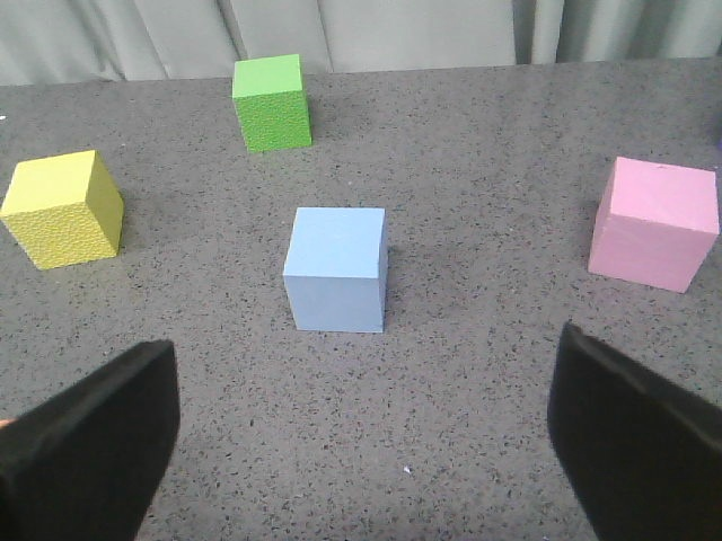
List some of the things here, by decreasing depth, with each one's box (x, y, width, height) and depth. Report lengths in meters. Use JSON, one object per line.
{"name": "green cube", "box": [232, 54, 79, 98], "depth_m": 0.479}
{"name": "yellow cube", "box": [0, 150, 124, 119], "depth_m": 0.400}
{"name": "pink cube", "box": [589, 158, 131, 135], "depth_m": 0.345}
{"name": "light blue cube", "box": [283, 207, 105, 125], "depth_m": 0.335}

